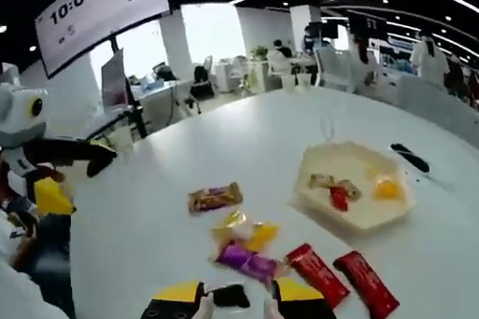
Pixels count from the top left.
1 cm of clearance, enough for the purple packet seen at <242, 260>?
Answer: no
